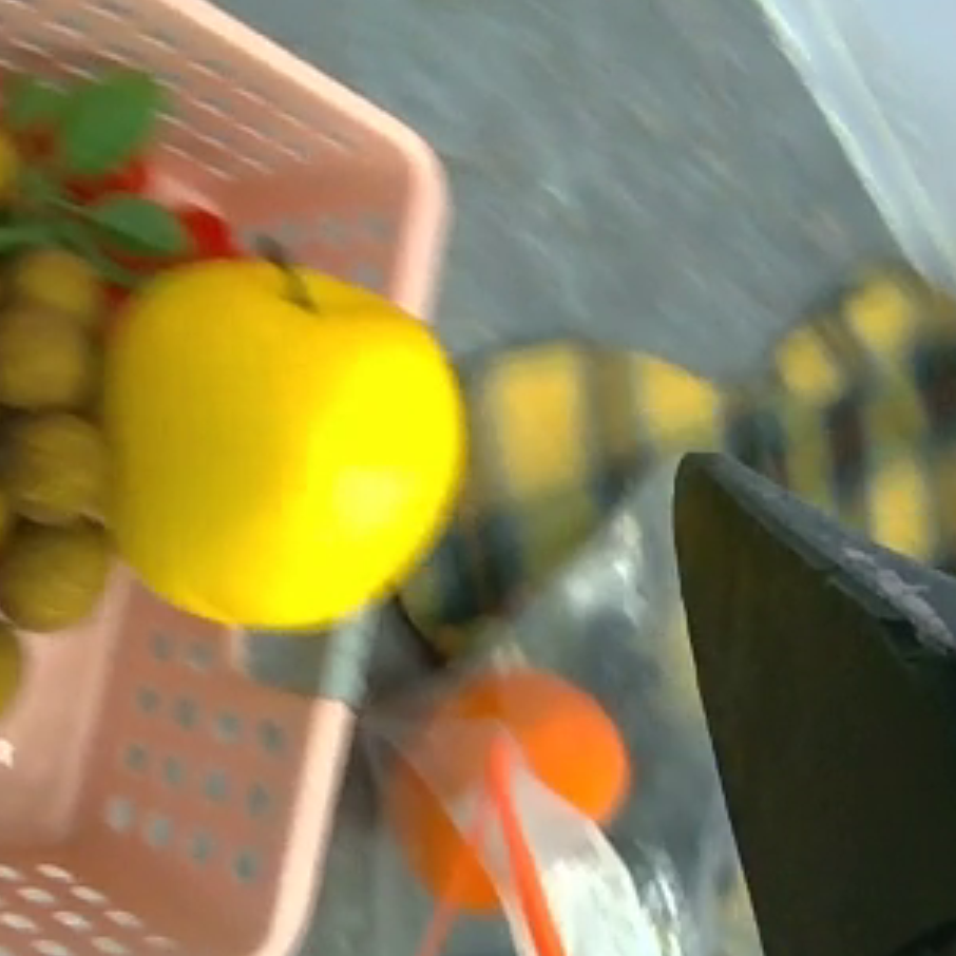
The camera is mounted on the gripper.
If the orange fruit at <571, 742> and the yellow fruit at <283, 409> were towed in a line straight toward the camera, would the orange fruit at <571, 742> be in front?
no
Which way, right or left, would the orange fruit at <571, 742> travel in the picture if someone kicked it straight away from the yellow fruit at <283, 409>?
right
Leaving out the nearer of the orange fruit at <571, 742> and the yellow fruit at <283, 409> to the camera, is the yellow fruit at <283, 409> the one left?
no
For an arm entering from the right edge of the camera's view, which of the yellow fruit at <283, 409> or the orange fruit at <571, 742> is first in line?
the orange fruit
